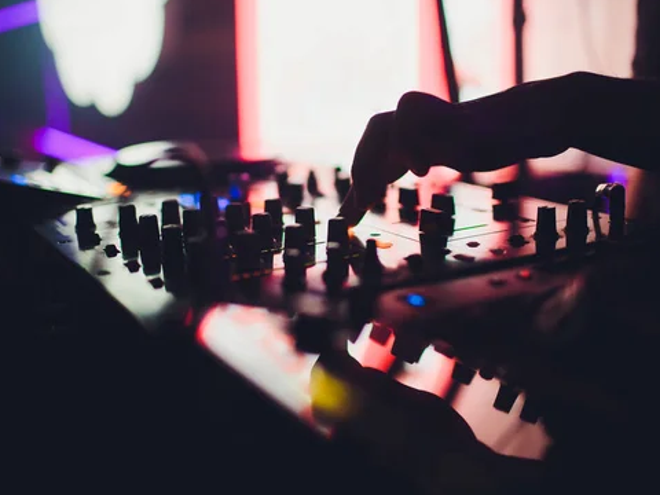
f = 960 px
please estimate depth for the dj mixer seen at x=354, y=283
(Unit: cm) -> 59.3 centimetres.
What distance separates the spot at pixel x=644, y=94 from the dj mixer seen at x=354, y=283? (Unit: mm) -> 227 millimetres.
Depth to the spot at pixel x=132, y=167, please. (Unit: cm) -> 86.2 centimetres.
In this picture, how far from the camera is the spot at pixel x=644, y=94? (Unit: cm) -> 62.2 centimetres.
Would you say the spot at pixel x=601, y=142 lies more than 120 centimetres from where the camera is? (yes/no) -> No.
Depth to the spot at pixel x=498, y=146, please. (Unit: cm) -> 62.6 centimetres.
